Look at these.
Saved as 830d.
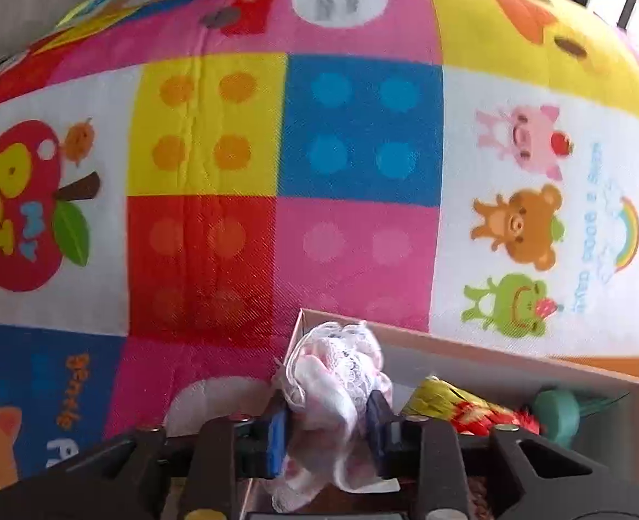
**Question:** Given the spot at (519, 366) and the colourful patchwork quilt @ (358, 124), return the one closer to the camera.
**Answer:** The spot at (519, 366).

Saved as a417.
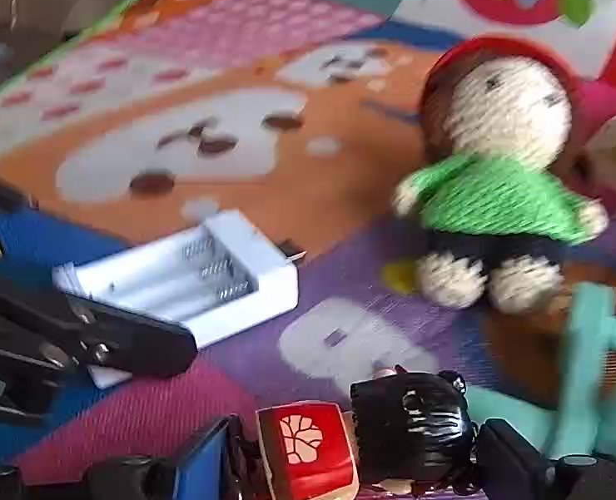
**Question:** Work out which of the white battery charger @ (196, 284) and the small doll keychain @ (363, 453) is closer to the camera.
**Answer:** The small doll keychain.

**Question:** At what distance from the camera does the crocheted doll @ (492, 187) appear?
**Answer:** Approximately 8.8 inches.

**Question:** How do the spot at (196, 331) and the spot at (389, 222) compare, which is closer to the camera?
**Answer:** The spot at (196, 331).

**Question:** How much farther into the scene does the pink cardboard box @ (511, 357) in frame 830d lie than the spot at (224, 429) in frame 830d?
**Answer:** Approximately 3.8 inches.

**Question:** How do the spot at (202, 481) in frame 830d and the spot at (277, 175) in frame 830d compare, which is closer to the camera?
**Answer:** The spot at (202, 481) in frame 830d.

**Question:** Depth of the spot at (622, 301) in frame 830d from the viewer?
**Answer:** Approximately 9.8 inches.

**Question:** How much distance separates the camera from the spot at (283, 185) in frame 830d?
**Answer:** Approximately 9.6 inches.

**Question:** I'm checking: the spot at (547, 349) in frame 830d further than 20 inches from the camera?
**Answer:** No.

